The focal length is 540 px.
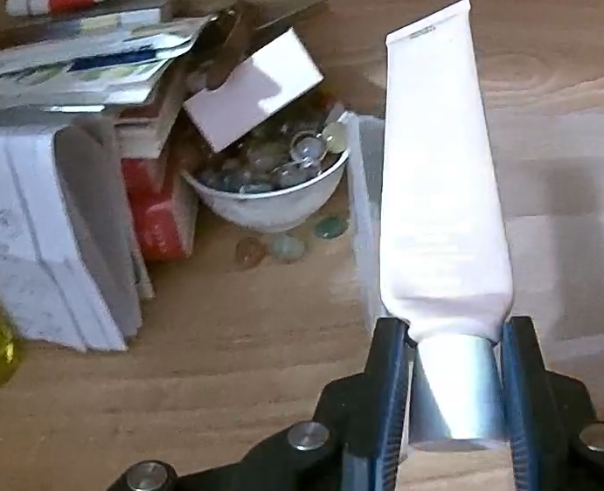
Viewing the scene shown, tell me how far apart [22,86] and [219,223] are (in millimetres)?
163

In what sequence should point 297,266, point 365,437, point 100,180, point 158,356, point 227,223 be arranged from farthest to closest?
point 227,223 > point 297,266 > point 158,356 > point 100,180 > point 365,437

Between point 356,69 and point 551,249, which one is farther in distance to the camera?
point 356,69

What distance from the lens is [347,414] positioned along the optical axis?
0.290 ft

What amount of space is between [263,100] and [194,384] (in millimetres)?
153

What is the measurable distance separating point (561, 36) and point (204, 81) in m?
0.256

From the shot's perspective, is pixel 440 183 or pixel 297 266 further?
pixel 297 266

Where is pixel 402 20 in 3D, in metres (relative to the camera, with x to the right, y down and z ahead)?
(0.062, -0.150, 0.331)

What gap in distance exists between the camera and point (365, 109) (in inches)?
14.74

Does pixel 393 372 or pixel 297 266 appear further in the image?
pixel 297 266

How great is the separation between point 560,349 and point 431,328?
85 millimetres

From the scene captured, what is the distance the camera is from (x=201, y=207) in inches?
14.45

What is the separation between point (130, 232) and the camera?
28.7 cm

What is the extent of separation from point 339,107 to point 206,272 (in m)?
0.129

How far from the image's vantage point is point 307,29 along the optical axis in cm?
33.4

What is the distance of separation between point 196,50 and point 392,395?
0.805 feet

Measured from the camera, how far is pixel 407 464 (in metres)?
0.223

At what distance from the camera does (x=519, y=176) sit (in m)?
0.304

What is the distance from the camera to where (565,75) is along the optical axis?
1.174ft

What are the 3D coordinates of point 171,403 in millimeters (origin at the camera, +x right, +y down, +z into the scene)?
(-69, 79, 260)

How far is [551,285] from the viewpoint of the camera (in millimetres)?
280

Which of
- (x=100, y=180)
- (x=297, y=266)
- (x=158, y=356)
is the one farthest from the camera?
(x=297, y=266)

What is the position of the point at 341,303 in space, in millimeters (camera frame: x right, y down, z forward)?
(21, 32, 296)
